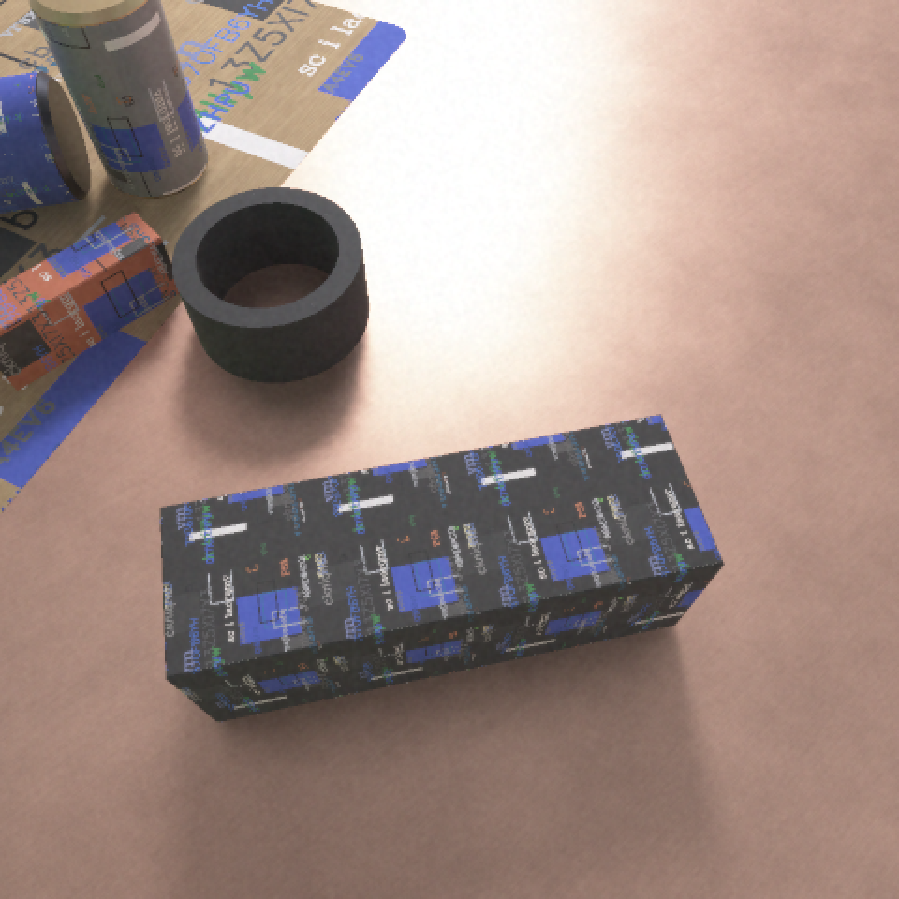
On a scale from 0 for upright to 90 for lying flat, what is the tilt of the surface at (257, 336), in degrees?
2
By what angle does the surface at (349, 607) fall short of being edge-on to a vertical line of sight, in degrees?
90
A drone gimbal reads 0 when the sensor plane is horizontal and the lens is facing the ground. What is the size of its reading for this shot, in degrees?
30
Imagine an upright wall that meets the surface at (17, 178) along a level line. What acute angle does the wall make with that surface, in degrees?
6
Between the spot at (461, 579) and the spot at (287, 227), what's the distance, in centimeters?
25
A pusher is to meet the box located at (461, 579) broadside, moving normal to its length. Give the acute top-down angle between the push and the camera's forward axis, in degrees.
12
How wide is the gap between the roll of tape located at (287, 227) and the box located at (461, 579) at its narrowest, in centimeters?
11
